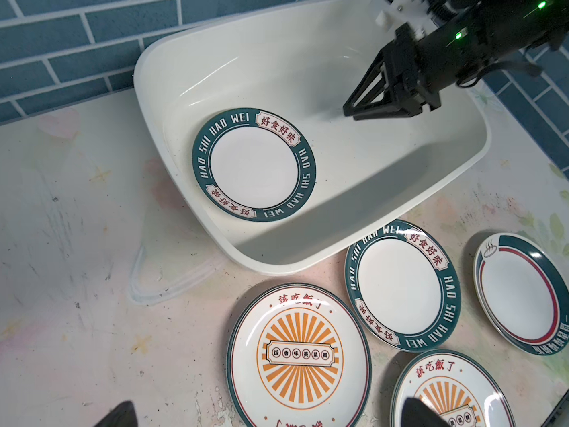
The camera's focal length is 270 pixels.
how much left or right till im lined up with the lettered plate at column 297, row 350
Answer in a sentence.
Answer:
I need to move sideways to line up with the lettered plate at column 297, row 350, and the move is 0.035 metres to the right.
How far should I advance the hand so its fingertips are level with the teal-lettered plate at column 252, row 154? Answer in a sentence.
Answer:
Along the tool axis, the teal-lettered plate at column 252, row 154 sits beyond the tool tip by 0.347 metres.
Please tell me how far I should go up or down in the gripper's own frame to center on the teal-lettered plate at column 252, row 154. Answer in a sentence.
Answer:
In the gripper frame, the teal-lettered plate at column 252, row 154's up/down displacement from the approach line is 0.022 metres up.
How much reach is still needed along the approach axis to get level with the lettered plate at column 297, row 350? Answer in a sentence.
Answer:
The along-axis distance from the fingertips to the lettered plate at column 297, row 350 works out to 0.187 metres.
In the left-right direction, how far is the teal-lettered plate at column 252, row 154 from the fingers? Answer in a sentence.
Answer:
Measured left/right from the fingertips, the teal-lettered plate at column 252, row 154 sits 0.025 metres to the left.
